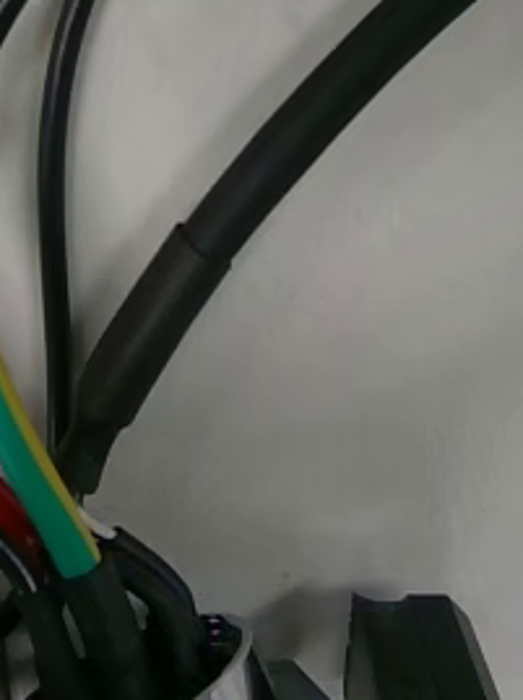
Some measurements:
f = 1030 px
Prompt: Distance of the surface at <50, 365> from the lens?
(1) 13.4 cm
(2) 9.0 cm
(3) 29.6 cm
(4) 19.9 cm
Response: (2)

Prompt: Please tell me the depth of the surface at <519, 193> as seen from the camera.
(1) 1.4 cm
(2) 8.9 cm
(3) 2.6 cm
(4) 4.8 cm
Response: (2)

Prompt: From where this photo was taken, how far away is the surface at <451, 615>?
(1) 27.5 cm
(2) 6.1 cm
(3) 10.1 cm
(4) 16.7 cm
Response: (3)

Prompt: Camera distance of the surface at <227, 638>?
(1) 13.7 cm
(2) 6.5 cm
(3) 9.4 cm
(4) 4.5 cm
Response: (3)

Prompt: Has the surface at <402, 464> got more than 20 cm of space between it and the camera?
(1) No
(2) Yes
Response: (1)

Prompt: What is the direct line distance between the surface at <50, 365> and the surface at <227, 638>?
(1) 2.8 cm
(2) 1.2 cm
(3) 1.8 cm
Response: (1)

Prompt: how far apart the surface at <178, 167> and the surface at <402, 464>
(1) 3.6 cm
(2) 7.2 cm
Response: (1)

